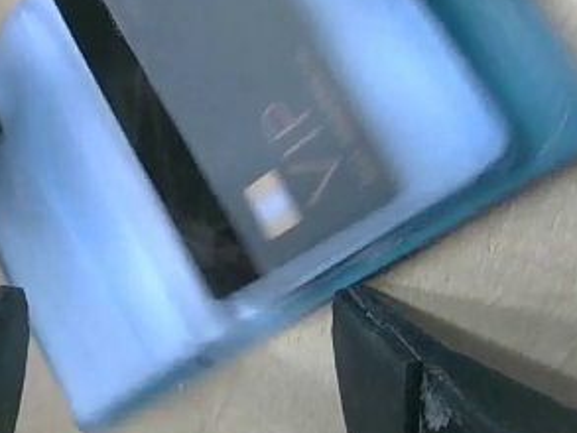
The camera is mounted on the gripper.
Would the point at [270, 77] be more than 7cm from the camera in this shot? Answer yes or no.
Yes.
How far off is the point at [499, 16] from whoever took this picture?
Around 12.0cm.
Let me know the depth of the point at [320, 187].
Around 13.6cm.
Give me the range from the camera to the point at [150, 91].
Around 15.4cm.
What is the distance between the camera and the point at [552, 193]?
Around 12.7cm.
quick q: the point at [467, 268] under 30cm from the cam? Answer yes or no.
Yes.
